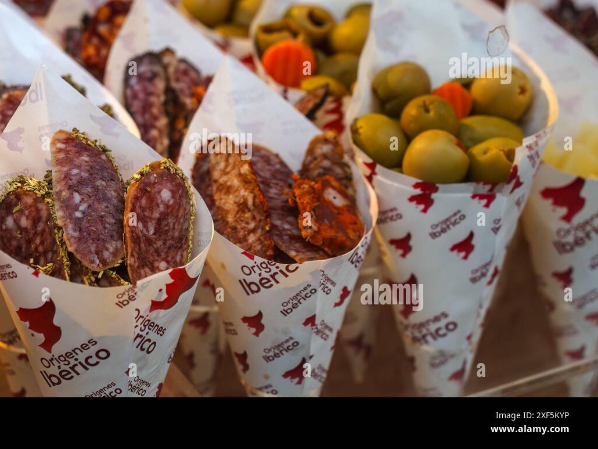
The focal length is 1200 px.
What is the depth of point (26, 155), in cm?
46.8
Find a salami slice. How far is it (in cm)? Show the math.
Location: (87, 200)
Edges: (72, 130), (103, 269)
Size in the image = √((103 - 72)² + (269 - 130)²) = 142 px
Physical size ≈ 5.3 cm
Distance = focal length · physical size / size in the image = 1200 · 5.3 / 142 = 44.8 cm
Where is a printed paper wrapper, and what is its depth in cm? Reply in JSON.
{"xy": [444, 212], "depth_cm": 50.2}
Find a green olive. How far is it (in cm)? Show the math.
Location: (436, 157)
Edges: (406, 154), (469, 162)
Size in the image = √((469 - 406)² + (162 - 154)²) = 64 px
Physical size ≈ 2.7 cm
Distance = focal length · physical size / size in the image = 1200 · 2.7 / 64 = 50.6 cm
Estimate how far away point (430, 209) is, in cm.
50.2
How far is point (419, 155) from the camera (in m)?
0.51
